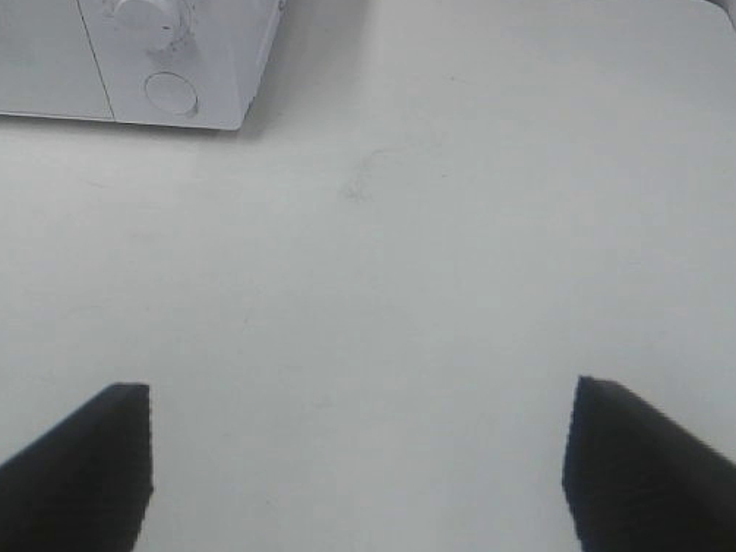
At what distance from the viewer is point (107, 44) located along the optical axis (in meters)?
0.473

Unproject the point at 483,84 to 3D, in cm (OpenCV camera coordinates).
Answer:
(9.4, -15.6, 58.8)

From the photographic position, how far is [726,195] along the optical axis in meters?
0.509

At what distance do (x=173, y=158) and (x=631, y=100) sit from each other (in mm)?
357

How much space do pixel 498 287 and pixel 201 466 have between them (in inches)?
7.98

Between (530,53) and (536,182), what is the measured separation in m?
0.162

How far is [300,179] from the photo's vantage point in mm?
513

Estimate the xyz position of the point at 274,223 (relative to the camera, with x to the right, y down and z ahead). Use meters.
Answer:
(-0.063, -0.035, 0.485)

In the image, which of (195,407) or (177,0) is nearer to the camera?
(195,407)

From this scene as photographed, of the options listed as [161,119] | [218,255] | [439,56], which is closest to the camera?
[218,255]

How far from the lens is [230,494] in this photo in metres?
0.367

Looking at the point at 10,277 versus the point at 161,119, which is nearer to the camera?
the point at 10,277

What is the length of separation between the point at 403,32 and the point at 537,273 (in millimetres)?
284

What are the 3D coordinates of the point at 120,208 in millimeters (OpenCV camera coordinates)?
(-167, -46, 492)

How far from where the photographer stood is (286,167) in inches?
20.49

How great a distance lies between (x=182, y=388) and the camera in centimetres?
40.4

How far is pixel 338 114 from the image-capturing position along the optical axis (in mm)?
560

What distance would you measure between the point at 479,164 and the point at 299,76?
0.173 metres

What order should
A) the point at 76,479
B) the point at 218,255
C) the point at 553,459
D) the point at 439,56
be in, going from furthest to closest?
1. the point at 439,56
2. the point at 218,255
3. the point at 553,459
4. the point at 76,479

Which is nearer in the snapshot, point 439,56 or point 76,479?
point 76,479

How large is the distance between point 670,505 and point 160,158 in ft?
1.596

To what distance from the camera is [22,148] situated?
1.738 feet

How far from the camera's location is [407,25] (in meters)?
0.643
